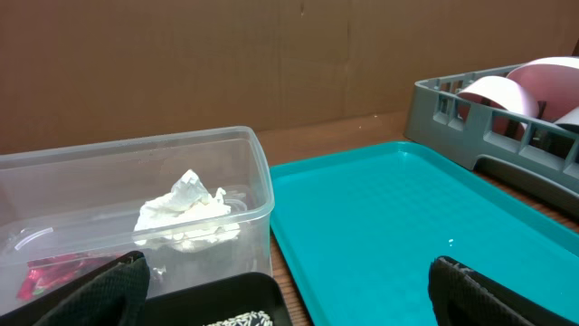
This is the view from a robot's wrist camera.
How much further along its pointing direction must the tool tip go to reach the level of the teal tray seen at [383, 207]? Close to 0.248 m.
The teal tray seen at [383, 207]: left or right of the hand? The teal tray seen at [383, 207]? right.
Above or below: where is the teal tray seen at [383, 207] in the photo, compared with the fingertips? In the photo, the teal tray seen at [383, 207] is above the fingertips.
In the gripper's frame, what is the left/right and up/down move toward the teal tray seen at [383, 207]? Move the gripper 0.121 m to the right and 0.147 m down.
